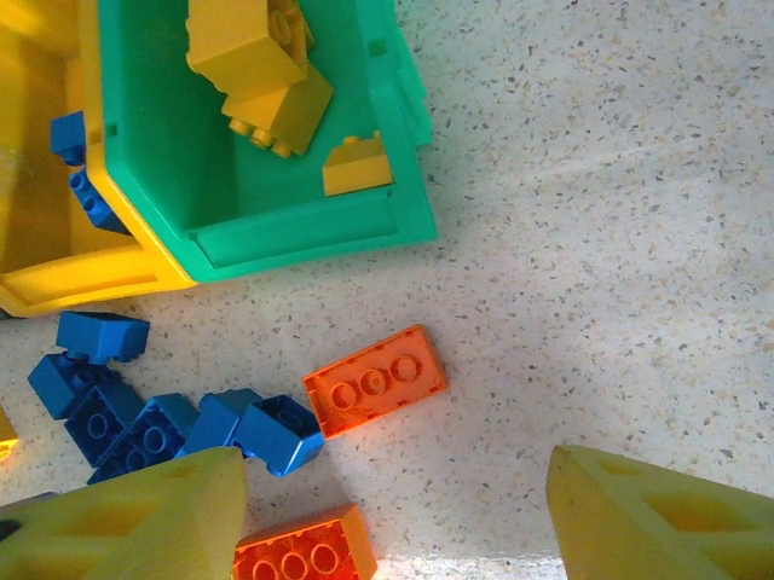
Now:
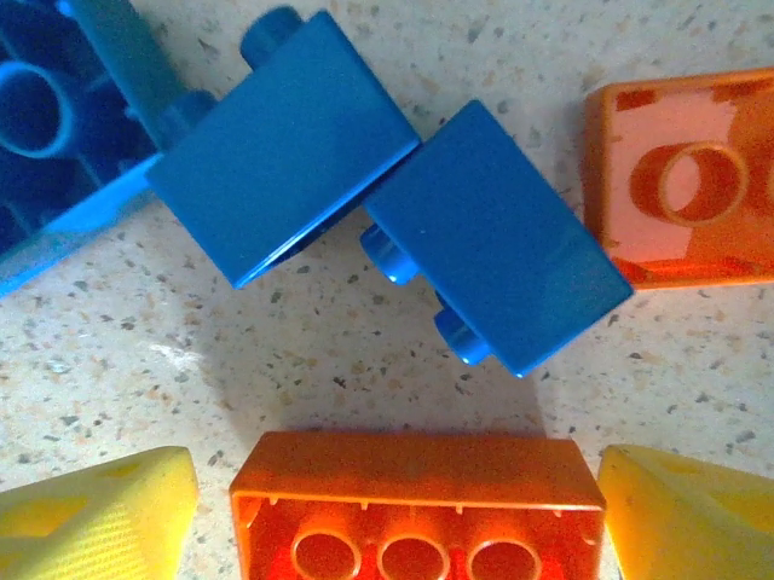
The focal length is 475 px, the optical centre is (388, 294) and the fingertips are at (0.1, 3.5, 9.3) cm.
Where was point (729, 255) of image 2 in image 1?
[370, 412]
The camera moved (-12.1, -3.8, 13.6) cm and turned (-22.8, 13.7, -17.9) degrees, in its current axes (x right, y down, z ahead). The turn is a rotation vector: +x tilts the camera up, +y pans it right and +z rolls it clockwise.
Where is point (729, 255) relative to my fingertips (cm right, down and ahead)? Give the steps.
In image 1: (370, 412)
Lens distortion: small
Without the rotation = (370, 412) rotated by (22.8, -13.7, 17.9) degrees = (248, 193)
Parallax in x = 248 − 729 = -481 px
Pixels from centre = 248 − 388 = -140 px
Depth = (focal length × move right − pixels from centre × move ahead) ÷ parallax = (475 × (-12.1) − (-140) × 13.6) ÷ (-481) = (-5747.5 − (-1904)) ÷ (-481) = -3843.5 ÷ (-481) = 8.0 cm
Right of the camera = (x − centre x) × depth ÷ focal length = (729 − 388) × 8.0 ÷ 475 = 5.7 cm
Down from the camera = (y − centre y) × depth ÷ focal length = (255 − 294) × 8.0 ÷ 475 = -0.7 cm
Offset = (right, down, depth) − fingertips = (5.7, -0.7, 8.0) − (0.1, 3.5, 9.3) = (5.6, -4.2, -1.3) cm
Between the fingers? no
